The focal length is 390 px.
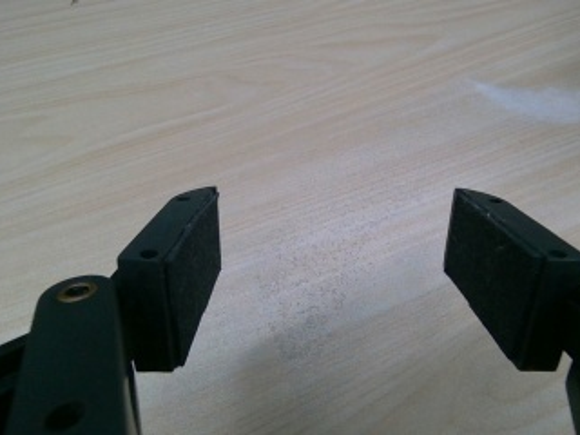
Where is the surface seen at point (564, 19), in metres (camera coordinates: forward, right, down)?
(0.226, 0.165, -0.119)

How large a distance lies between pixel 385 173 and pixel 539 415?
9.9 cm

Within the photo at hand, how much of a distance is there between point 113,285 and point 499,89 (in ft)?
0.644

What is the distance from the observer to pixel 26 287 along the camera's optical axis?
144 mm

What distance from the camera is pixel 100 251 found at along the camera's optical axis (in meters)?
0.151

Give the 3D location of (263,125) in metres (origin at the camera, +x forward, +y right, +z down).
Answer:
(0.186, -0.012, -0.043)

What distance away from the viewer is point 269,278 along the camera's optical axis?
0.139 m

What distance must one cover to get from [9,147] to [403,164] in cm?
18.0

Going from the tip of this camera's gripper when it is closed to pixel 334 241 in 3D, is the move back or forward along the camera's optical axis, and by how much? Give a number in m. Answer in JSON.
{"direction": "forward", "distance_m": 0.035}

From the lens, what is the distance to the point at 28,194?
170mm

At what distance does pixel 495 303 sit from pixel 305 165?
0.336 feet

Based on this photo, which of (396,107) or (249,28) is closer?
(396,107)

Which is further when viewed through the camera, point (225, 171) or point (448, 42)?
point (448, 42)

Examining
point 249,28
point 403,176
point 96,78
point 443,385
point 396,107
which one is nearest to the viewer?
point 443,385

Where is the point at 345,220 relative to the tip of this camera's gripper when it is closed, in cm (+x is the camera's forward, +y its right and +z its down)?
(4.1, 0.6, -0.1)

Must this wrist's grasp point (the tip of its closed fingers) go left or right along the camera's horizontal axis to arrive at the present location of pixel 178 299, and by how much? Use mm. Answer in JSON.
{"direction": "left", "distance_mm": 37}

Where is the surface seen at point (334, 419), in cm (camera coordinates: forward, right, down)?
(11.1, 1.3, 5.8)

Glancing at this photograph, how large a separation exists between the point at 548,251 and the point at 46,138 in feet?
0.678

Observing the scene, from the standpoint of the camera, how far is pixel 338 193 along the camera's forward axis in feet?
0.522

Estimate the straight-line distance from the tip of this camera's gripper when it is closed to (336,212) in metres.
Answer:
0.043

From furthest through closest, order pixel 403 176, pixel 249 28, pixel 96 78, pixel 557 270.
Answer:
pixel 249 28 → pixel 96 78 → pixel 403 176 → pixel 557 270

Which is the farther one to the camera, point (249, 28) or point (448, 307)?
point (249, 28)

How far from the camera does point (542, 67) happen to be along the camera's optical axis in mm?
199

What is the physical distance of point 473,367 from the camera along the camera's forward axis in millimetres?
117

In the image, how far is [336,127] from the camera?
0.182m

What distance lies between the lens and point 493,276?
0.084 m
